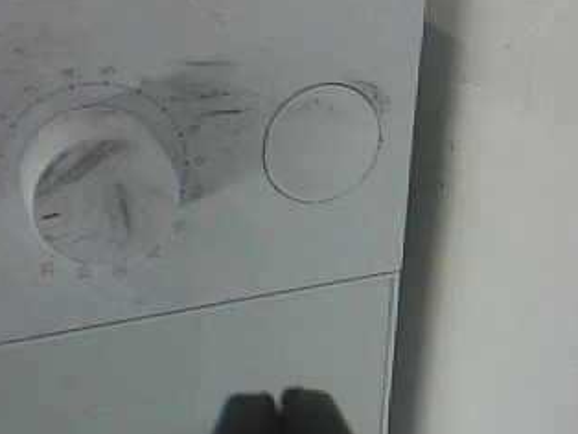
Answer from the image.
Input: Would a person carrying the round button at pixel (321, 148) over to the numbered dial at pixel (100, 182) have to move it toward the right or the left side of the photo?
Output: left
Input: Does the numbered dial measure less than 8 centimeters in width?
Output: yes
